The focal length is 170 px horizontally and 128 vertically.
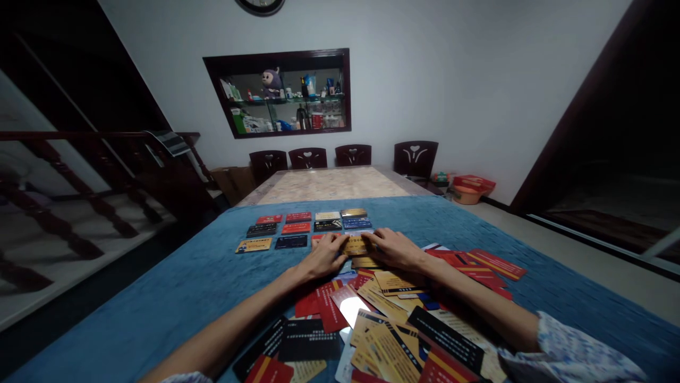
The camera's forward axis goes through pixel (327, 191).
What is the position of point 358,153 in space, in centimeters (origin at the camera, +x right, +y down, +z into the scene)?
(34.4, -57.2, 188.0)

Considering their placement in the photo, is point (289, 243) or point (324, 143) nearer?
point (289, 243)

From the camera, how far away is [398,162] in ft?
6.10

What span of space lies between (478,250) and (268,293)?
1.559 ft

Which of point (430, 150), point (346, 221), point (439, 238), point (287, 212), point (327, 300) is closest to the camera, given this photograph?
point (327, 300)

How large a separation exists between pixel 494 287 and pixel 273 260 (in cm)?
45.3

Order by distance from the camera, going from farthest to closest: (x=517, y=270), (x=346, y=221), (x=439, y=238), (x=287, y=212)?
(x=287, y=212)
(x=346, y=221)
(x=439, y=238)
(x=517, y=270)

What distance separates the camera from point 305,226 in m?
0.54

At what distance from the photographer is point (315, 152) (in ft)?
6.17

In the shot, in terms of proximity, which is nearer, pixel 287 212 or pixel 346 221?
pixel 346 221

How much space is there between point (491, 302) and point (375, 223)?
1.055 feet

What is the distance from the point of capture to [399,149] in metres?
1.85

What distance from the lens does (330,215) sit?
1.963 ft

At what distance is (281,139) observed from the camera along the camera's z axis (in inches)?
75.85

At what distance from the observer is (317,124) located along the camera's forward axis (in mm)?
1823

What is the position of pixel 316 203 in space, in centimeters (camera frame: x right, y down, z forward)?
(-4.8, 6.7, 72.4)

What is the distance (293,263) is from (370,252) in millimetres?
185

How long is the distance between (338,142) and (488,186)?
1855mm

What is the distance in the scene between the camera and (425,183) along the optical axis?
187.4 cm

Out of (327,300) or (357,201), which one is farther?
(357,201)

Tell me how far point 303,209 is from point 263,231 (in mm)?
198

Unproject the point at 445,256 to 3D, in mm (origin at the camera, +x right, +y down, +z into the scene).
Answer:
(267, 195, 379)

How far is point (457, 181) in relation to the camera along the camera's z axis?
204.6cm
